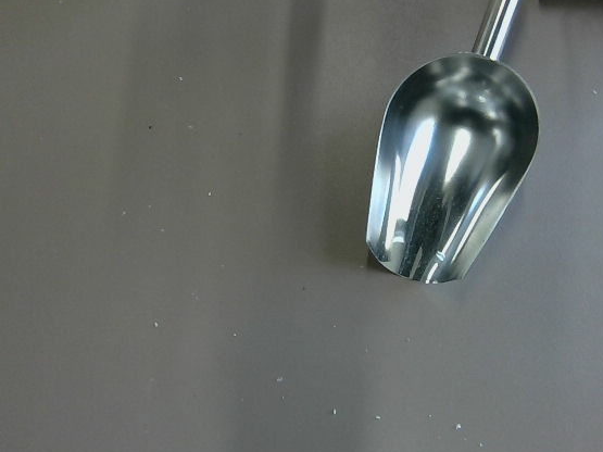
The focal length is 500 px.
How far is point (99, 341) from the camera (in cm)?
35.4
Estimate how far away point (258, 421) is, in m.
0.335
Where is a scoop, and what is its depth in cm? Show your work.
Position in the image: (460, 125)
Opposite edges: (387, 107), (536, 132)
Apparent size = √((536 - 387)² + (132 - 107)²) = 151 px
Physical size ≈ 9.4 cm
Distance from the camera = focal length · physical size / apparent size = 500 · 9.4 / 151 = 31.1 cm
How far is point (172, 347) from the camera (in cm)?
34.8
